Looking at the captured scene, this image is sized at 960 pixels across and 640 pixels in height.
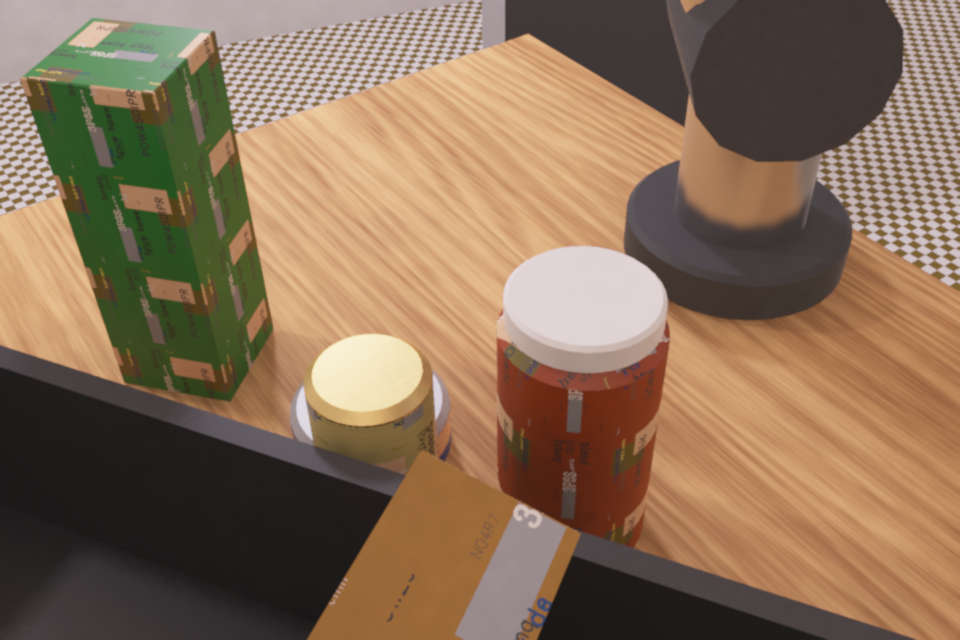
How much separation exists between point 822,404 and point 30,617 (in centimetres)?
43.0

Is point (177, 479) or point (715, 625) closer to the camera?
point (715, 625)

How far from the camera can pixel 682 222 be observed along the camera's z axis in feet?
2.155

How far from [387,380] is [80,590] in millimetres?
205

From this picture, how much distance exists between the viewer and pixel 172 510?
467 mm

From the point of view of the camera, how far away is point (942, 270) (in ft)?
6.552

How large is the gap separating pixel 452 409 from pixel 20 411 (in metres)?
0.228

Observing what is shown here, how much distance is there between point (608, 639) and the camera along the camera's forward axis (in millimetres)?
393

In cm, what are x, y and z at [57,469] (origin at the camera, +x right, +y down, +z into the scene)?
(-20.0, 7.1, 48.6)

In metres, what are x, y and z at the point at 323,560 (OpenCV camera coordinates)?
(-0.067, 0.103, 0.441)

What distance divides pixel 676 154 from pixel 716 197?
0.563 feet

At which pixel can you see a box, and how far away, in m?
(156, 200), 0.504 m

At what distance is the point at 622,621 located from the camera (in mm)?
382

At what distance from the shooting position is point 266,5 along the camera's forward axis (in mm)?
2730

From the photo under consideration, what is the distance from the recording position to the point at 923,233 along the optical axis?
2.086 metres

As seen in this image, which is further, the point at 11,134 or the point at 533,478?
the point at 11,134

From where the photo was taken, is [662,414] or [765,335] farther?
[765,335]

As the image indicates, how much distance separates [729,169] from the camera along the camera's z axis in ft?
1.987
